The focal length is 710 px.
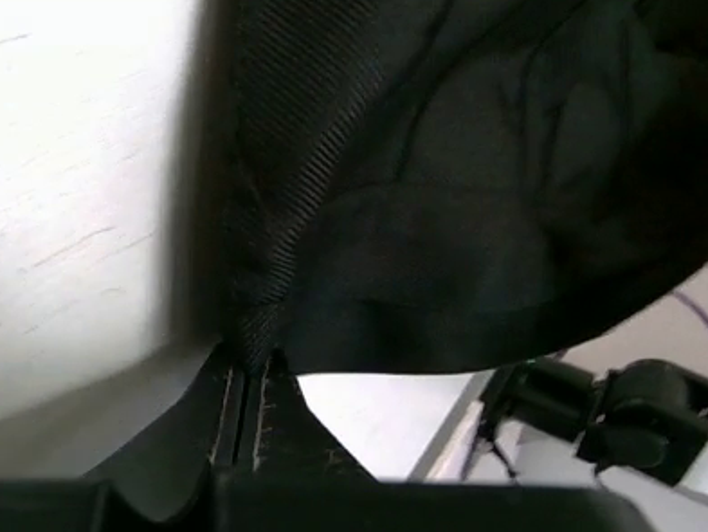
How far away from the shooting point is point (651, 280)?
0.882 ft

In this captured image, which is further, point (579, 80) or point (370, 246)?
point (579, 80)

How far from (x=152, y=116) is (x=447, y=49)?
8.1cm

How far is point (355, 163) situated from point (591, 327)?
13.7 cm

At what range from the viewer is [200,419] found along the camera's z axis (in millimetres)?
99

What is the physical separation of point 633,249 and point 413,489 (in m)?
0.257

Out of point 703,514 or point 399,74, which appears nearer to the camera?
point 399,74

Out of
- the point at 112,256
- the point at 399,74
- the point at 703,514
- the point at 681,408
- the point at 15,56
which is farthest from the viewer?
the point at 703,514

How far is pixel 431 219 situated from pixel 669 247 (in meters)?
0.126

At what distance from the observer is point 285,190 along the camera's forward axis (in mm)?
127

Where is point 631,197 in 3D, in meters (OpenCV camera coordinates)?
(0.105, -0.026, 0.282)

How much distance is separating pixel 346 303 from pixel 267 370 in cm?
6.1

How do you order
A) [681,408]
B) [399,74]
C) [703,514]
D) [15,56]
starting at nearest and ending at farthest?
1. [15,56]
2. [399,74]
3. [681,408]
4. [703,514]

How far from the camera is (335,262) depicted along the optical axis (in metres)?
0.172

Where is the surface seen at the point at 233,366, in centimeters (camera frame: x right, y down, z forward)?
(-2.2, 1.8, 12.6)

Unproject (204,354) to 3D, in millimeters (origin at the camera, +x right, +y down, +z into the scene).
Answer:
(-32, 19, 151)

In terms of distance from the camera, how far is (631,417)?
1.772 feet

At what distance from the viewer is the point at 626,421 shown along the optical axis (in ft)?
1.780

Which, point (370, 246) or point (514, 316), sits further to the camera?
point (514, 316)

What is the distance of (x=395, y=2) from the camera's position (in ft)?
0.418

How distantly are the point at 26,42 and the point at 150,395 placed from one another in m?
0.075

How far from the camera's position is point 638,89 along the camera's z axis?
11.10 inches

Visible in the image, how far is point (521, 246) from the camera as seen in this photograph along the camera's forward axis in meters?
0.236
